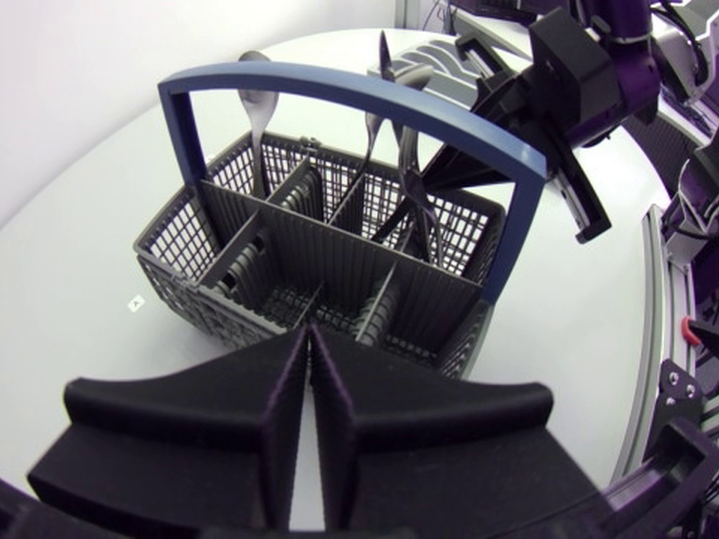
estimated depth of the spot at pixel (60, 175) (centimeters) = 40.6
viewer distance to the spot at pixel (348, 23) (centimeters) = 93.9
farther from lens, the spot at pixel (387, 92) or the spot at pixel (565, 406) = spot at pixel (565, 406)
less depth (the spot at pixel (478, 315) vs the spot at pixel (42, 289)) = spot at pixel (478, 315)
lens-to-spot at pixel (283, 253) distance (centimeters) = 25.0
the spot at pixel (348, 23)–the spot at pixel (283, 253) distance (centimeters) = 107.4
